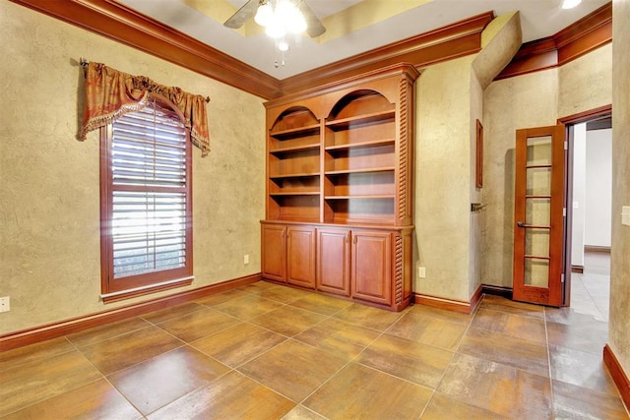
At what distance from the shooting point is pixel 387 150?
370 cm

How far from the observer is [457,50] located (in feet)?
10.4

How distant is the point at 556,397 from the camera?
1820 mm

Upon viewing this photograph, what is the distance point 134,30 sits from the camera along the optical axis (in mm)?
2969

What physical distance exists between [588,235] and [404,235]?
6.76 metres

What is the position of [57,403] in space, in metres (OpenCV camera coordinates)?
(-1.48, 1.12, 1.75)

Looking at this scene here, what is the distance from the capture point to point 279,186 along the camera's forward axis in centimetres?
468

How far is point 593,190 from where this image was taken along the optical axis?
7164mm

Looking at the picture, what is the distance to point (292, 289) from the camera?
4062 mm

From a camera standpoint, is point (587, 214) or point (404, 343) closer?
point (404, 343)

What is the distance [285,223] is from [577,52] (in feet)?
12.5

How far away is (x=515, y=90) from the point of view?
146 inches

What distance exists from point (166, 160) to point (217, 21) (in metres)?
1.52

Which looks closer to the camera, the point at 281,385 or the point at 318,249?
the point at 281,385

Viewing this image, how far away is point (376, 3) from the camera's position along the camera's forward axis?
3.07m

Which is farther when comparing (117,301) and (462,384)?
(117,301)

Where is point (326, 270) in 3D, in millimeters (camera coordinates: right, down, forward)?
(141, 747, 3785)

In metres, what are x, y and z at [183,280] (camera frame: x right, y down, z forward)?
(-1.51, 0.81, 3.49)

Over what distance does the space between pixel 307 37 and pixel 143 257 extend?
2956mm

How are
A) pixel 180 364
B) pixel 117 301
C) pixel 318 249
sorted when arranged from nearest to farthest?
pixel 180 364, pixel 117 301, pixel 318 249

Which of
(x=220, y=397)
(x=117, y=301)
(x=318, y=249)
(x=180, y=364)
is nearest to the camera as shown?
(x=220, y=397)

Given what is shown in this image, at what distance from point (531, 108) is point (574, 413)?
3.24m

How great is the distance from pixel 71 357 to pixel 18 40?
248 centimetres
